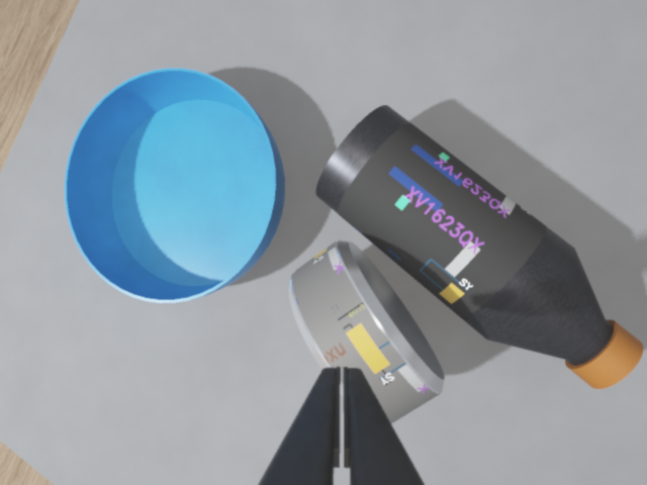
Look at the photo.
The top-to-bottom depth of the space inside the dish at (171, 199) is 3.2 centimeters.
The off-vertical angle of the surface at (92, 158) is 7°.
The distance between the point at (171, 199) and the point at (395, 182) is 15.7 centimeters.
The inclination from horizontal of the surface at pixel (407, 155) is 25°.
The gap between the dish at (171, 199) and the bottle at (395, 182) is 2.2 centimeters.
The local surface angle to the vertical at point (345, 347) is 90°.
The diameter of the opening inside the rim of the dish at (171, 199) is 13.0 centimeters.
